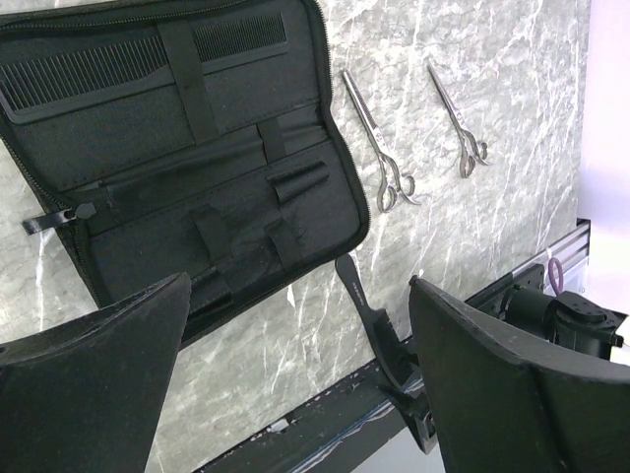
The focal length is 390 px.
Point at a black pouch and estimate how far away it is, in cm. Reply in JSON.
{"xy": [169, 132], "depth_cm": 25.3}
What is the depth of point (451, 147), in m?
0.44
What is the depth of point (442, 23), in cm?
39.9
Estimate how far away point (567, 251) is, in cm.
68.2
